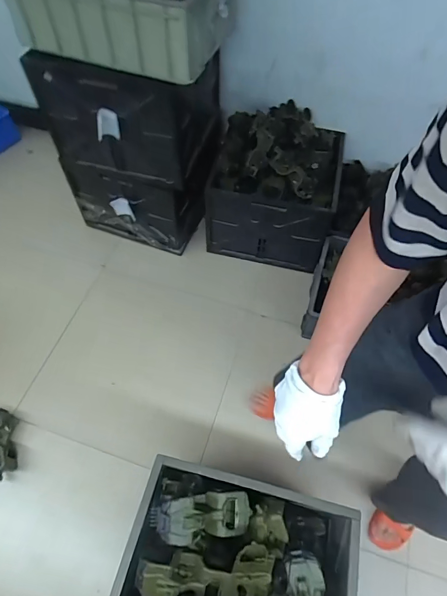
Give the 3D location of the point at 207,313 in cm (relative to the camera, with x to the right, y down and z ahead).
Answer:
(-5.8, 5.6, 131.8)

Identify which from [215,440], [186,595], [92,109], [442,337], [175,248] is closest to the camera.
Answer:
[442,337]

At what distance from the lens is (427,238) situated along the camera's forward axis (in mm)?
293

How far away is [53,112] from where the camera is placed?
1.018 meters

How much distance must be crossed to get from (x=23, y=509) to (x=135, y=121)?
110.8 centimetres

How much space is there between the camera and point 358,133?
4.598ft

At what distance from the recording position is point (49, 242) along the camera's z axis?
1.413 meters

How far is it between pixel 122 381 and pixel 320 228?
0.816 meters

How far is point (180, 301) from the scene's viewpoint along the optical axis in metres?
1.350

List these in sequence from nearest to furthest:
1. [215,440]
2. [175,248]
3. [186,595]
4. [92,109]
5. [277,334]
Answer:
[186,595]
[92,109]
[215,440]
[277,334]
[175,248]

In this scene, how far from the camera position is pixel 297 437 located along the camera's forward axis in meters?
0.453

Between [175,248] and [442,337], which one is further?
[175,248]

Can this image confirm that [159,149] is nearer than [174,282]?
Yes

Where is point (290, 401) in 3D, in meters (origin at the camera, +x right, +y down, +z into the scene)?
(0.080, 0.123, 0.437)

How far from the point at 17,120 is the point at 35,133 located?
105mm

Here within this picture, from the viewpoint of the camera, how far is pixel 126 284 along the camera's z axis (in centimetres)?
142.7

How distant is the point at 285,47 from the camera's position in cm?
104.8

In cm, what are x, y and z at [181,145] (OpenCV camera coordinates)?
(-12.7, -46.7, 111.8)

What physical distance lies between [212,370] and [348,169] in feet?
2.986

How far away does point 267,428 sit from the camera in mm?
1146

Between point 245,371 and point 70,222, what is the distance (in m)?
0.905

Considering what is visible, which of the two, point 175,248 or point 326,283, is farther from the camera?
point 175,248

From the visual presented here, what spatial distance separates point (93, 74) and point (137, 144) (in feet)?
0.647
